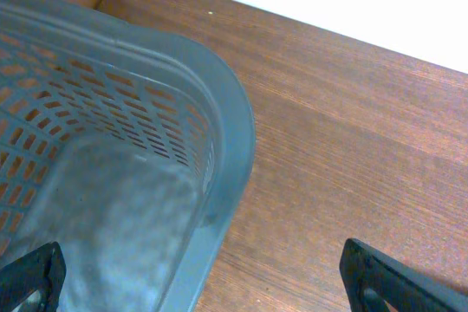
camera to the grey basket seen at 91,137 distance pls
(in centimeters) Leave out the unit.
43.2
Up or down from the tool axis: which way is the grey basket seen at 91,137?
down
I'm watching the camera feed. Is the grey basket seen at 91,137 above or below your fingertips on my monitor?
above
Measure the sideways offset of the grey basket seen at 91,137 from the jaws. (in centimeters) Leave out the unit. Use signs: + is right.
-17.4
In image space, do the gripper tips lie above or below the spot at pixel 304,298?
above
